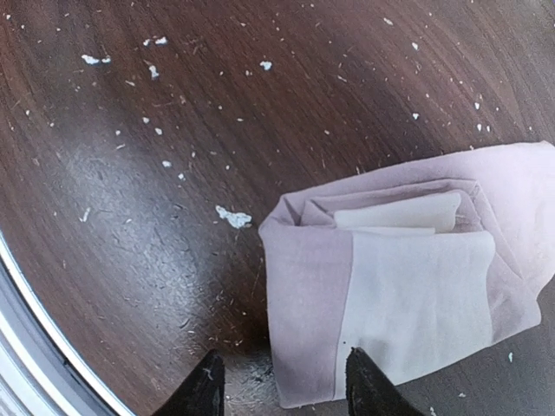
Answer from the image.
For the surface at [480, 31] versus the surface at [109, 229], the deeper object is the surface at [480, 31].
The distance separating the dark wooden table seen at [131, 173] and the underwear seen at [408, 277] is roughly 118 mm.
Of the pair the underwear seen at [408, 277] and the surface at [488, 374], the one farther out is the surface at [488, 374].
The dark wooden table seen at [131, 173] lies at roughly 111 mm from the camera.
The segment joining the surface at [225, 160] and the surface at [279, 48] has a length of 56 mm.
From the viewpoint of this photo, the surface at [225, 160] is 116 mm away.
The camera sees the surface at [265, 22] at a depth of 118 mm.
Comparing how far the surface at [279, 48] and the surface at [388, 389] are from the camera, the farther is the surface at [279, 48].
